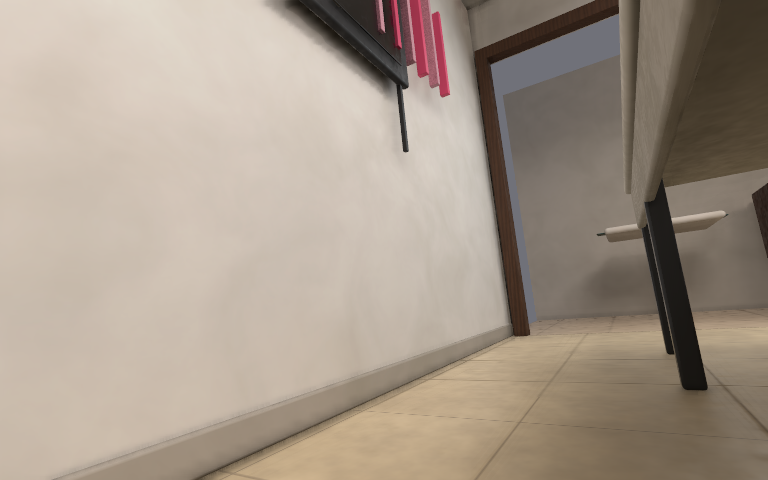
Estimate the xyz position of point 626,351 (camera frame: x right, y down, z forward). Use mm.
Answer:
(1093, 503, 1760)

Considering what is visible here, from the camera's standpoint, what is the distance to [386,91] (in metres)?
1.746

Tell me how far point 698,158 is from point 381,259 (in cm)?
115.3

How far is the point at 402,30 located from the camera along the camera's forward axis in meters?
1.811

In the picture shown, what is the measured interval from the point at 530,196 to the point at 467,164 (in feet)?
6.560

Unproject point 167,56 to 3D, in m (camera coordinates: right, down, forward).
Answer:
(-0.473, -0.401, 0.853)

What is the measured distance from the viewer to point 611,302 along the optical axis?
380.5 centimetres

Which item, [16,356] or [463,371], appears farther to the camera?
[463,371]

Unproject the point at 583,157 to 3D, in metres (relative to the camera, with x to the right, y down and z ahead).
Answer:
(2.075, -0.858, 4.059)

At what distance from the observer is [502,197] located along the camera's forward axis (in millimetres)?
2926

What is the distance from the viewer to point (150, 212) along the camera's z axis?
767mm

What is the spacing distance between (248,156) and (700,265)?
404.1cm

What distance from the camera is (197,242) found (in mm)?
842

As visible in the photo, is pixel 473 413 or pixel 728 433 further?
pixel 473 413

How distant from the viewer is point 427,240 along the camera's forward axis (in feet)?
6.100

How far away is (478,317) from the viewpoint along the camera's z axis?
2296mm

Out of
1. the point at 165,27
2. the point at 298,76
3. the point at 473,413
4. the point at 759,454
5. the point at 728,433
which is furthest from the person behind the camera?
the point at 298,76

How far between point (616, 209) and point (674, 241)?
10.306ft

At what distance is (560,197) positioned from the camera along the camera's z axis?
4.139 metres

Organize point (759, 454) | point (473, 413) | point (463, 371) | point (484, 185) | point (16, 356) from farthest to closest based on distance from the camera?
point (484, 185), point (463, 371), point (473, 413), point (759, 454), point (16, 356)

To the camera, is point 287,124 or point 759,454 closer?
point 759,454

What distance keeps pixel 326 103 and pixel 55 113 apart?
0.807 metres

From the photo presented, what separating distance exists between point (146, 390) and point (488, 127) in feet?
9.441
